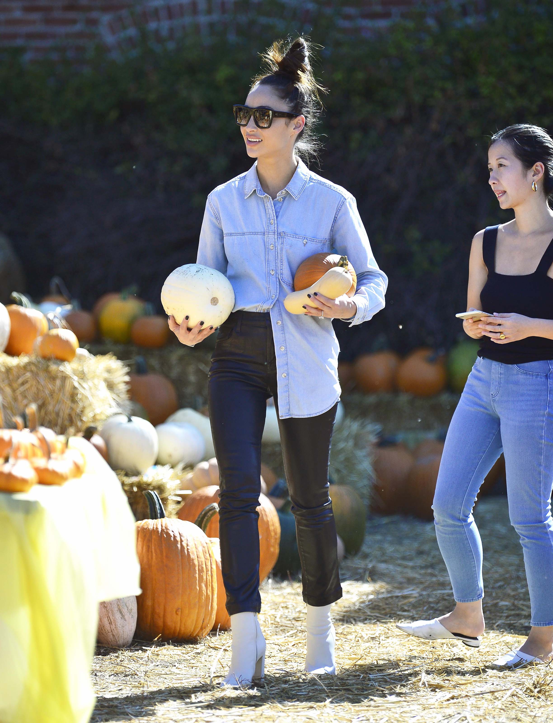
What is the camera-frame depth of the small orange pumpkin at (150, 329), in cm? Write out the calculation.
Edges: (131, 331), (170, 331)
Real span across the view ≈ 27.0 cm
Apparent span = 170 - 131 = 39 px
Focal length ≈ 1690 px
Depth = focal length × real span / apparent span = 1690 × 27.0 / 39 = 1170.0 cm
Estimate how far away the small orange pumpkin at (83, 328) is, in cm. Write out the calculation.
Edges: (81, 309), (81, 341)
Real span across the view ≈ 22.0 cm
Apparent span = 341 - 309 = 32 px
Depth = focal length × real span / apparent span = 1690 × 22.0 / 32 = 1161.9 cm
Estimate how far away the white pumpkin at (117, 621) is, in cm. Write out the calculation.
Edges: (117, 598), (117, 647)
Real span across the view ≈ 18.9 cm
Apparent span = 647 - 598 = 49 px
Depth = focal length × real span / apparent span = 1690 × 18.9 / 49 = 651.9 cm
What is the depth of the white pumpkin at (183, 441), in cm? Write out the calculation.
Edges: (158, 444), (204, 444)
Real span across the view ≈ 27.0 cm
Apparent span = 204 - 158 = 46 px
Depth = focal length × real span / apparent span = 1690 × 27.0 / 46 = 992.0 cm
